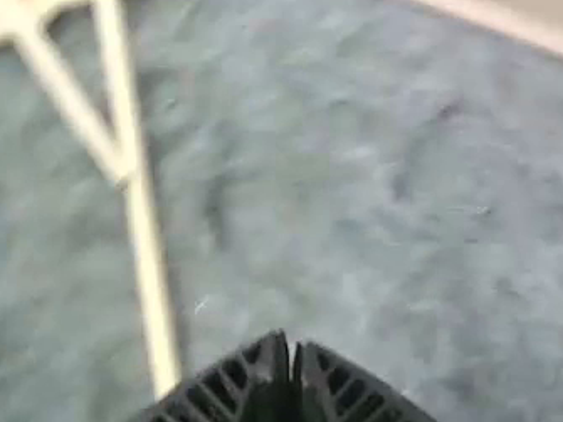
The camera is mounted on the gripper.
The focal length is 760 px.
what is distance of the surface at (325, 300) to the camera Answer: 20 centimetres
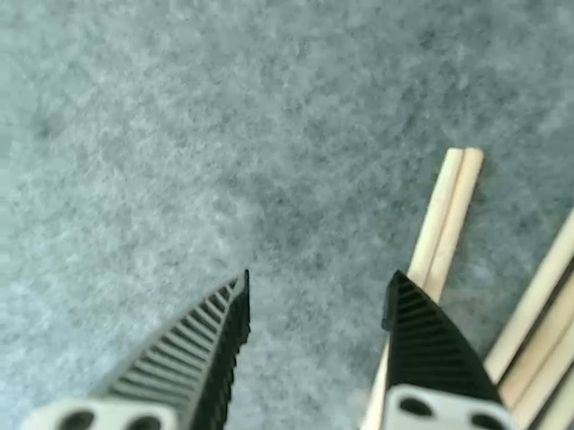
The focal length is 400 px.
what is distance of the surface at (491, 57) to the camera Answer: 13 centimetres
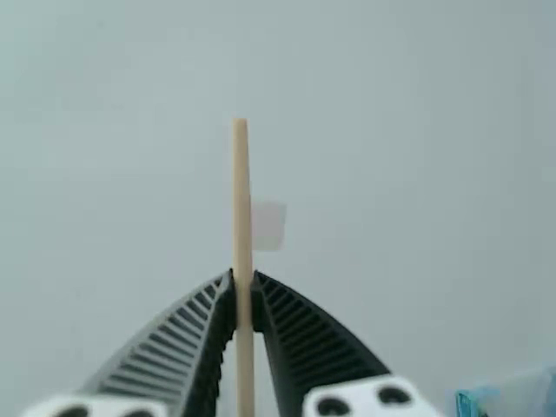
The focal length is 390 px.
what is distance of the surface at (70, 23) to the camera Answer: 38 centimetres
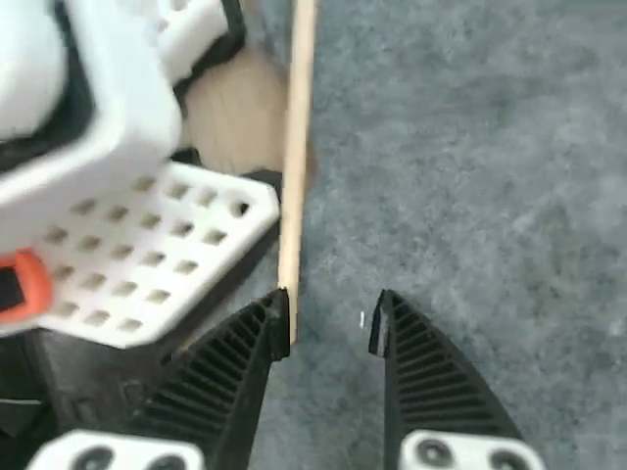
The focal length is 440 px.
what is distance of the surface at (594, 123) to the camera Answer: 12 centimetres
